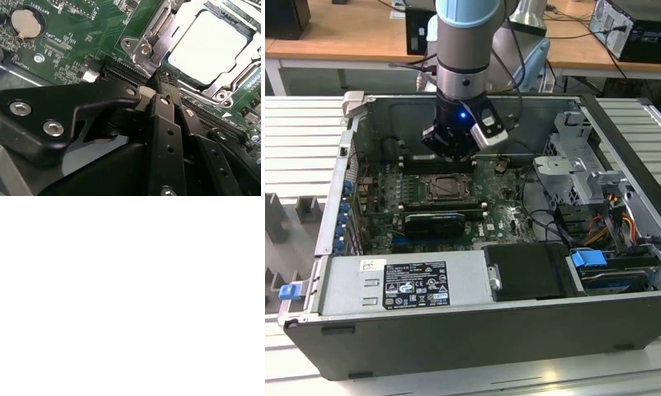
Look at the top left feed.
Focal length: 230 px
Of the two, the motherboard near (x=79, y=12) and the point at (x=254, y=155), the farther is the point at (x=254, y=155).
The camera sees the cpu cover near (x=156, y=29) at a depth of 150 mm.
Depth-wise, of the coin battery near (x=24, y=23) and the point at (x=44, y=140), the nearer is the point at (x=44, y=140).
Taking depth into account, the motherboard near (x=79, y=12) and the cpu cover near (x=156, y=29) are 54 mm apart.
The point at (x=177, y=167) is at a depth of 74 mm.
Measured from the camera, the closer of the point at (x=210, y=180) and the point at (x=115, y=7) is the point at (x=210, y=180).
In the depth comparison of the point at (x=127, y=52) and the point at (x=226, y=1), the closer one is the point at (x=226, y=1).
